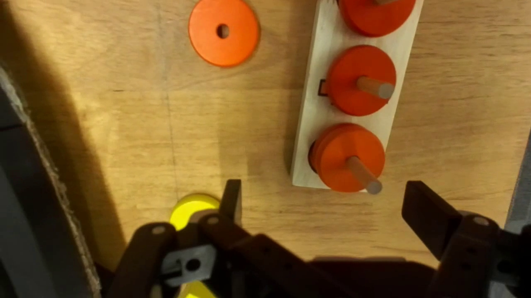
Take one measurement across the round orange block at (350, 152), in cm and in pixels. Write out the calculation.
Real size ≈ 3.7 cm
Opposite edges: (320, 178), (373, 134)
Size in the image = sqrt((373 - 320)^2 + (178 - 134)^2) = 69 px
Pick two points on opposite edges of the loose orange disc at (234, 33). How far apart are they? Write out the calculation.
Real size ≈ 3.8 cm
Opposite edges: (188, 33), (260, 33)
Size in the image = 260 - 188 = 72 px
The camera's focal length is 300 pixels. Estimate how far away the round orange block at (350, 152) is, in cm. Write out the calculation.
Distance from the camera = focal length * real size / size in the image = 300 * 3.7 / 69 = 16.1 cm
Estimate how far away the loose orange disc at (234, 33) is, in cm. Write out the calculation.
Distance from the camera = focal length * real size / size in the image = 300 * 3.8 / 72 = 15.8 cm
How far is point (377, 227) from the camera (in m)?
0.21
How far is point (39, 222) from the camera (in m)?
0.15
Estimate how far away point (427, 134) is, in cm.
19.5
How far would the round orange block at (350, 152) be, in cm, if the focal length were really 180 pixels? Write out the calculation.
Distance from the camera = focal length * real size / size in the image = 180 * 3.7 / 69 = 9.7 cm
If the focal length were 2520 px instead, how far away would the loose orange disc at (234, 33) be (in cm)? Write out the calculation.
Distance from the camera = focal length * real size / size in the image = 2520 * 3.8 / 72 = 133.0 cm
